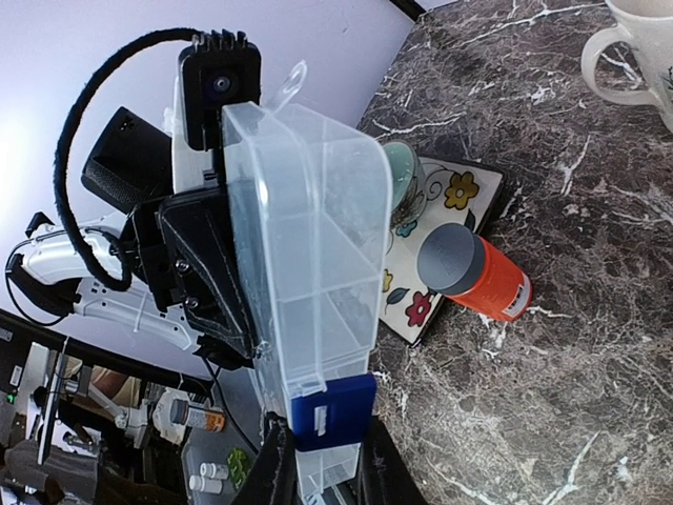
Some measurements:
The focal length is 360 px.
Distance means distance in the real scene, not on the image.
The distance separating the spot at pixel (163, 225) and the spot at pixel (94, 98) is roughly 573 millimeters.
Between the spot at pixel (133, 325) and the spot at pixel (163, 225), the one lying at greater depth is the spot at pixel (133, 325).
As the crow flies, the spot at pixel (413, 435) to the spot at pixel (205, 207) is 299 millimeters.
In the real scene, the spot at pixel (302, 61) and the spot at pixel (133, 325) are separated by 572 millimeters, point to point.
